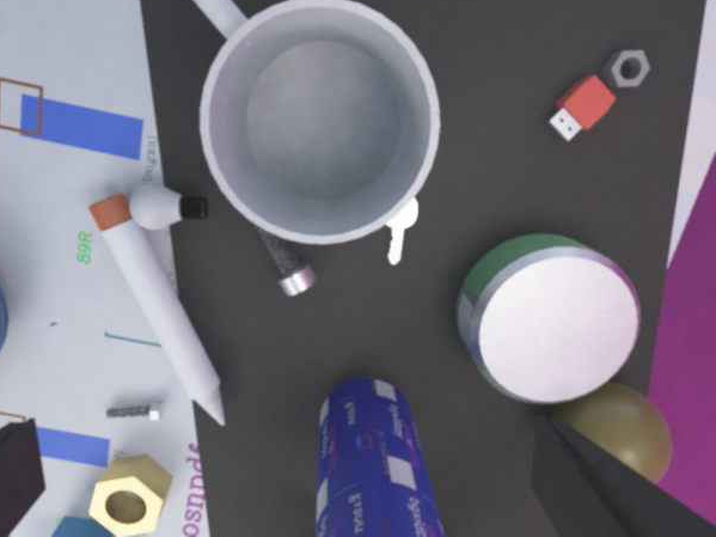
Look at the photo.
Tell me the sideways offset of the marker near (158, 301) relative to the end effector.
8.2 centimeters left.
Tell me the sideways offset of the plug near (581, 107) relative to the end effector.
12.9 centimeters right.
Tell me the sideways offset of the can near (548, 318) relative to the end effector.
11.4 centimeters right.
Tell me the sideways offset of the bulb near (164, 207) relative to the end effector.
7.3 centimeters left.
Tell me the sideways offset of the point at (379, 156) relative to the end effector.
3.3 centimeters right.
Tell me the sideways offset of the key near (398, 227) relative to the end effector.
4.4 centimeters right.
